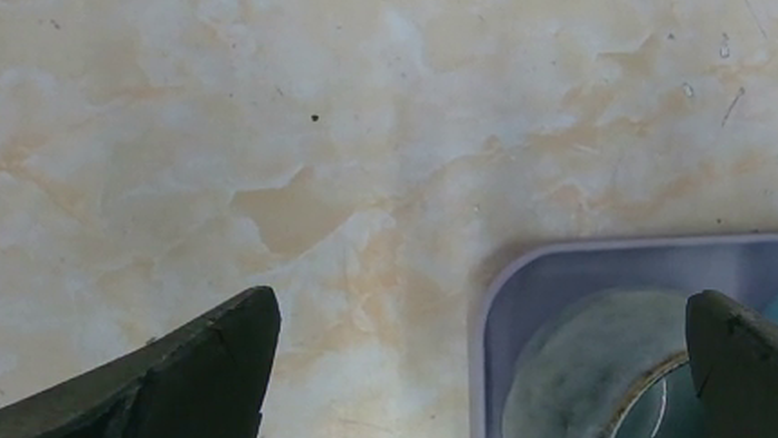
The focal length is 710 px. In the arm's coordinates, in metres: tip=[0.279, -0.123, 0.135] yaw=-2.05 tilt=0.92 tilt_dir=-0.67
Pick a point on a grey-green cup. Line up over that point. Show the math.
Grey-green cup: pixel (614, 415)
Spot straight below the gripper: (410, 276)
Offset right in the image ≈ 0.044 m
Offset up in the image ≈ -0.033 m
Image right, in the arm's axes = (cos(yaw), sin(yaw)) = (cos(-2.05), sin(-2.05)) = (-0.461, -0.887)
Image up, in the arm's axes = (-sin(yaw), cos(yaw)) = (0.887, -0.461)
Move = offset right × image right + offset up × image up = 0.044 × (-0.461, -0.887) + (-0.033) × (0.887, -0.461) = (-0.050, -0.024) m
Goal = tip + move = (0.279, -0.123) + (-0.050, -0.024) = (0.229, -0.147) m
Length of the move = √((-0.050)² + (-0.024)²) = 0.055 m
Lined up already (within 0.02 m)? 0.055 ≥ 0.02, so no
